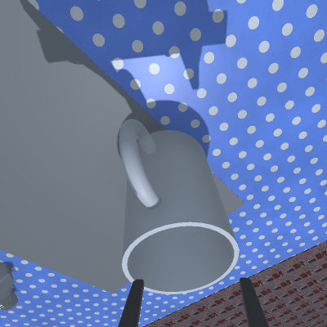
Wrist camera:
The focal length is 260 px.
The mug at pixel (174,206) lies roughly 0.047 metres from the fingertips.
